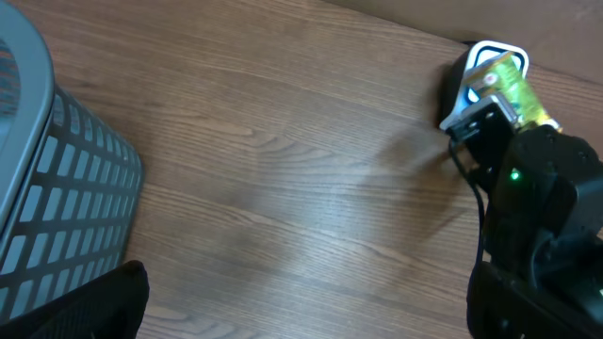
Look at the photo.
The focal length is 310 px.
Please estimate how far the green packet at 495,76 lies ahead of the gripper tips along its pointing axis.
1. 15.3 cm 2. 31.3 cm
2
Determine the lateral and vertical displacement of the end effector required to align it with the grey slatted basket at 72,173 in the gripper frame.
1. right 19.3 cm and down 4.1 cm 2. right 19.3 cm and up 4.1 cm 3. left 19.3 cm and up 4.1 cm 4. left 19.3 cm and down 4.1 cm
4
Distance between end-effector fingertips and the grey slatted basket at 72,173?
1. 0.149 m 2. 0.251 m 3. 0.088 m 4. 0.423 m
2
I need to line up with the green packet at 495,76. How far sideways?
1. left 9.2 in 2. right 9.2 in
2
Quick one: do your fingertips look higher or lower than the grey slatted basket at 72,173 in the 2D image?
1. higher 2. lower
2
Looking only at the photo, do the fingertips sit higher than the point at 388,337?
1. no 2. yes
2
